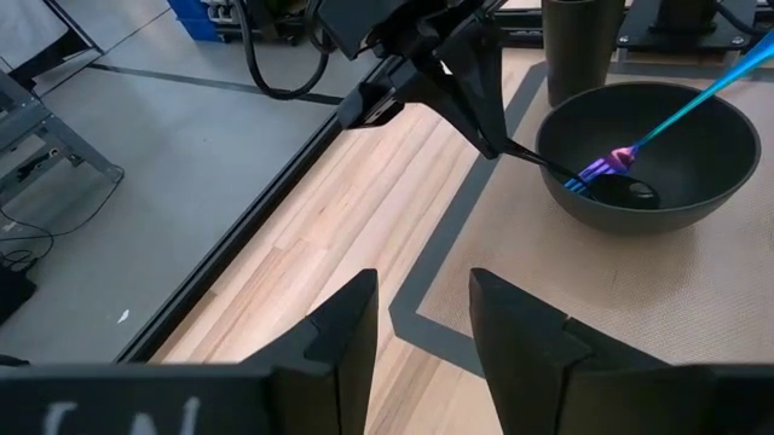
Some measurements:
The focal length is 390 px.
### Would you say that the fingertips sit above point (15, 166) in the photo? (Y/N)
N

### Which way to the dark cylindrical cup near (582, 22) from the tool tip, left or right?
right

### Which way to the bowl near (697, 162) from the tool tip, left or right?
right

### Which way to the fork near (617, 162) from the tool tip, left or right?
right

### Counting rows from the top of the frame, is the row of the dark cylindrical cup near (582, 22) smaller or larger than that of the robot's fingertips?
smaller

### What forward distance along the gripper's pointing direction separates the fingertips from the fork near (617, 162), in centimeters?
24 centimeters

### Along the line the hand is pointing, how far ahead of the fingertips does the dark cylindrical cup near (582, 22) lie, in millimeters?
305 millimeters

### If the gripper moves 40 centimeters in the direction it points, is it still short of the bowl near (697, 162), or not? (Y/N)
N

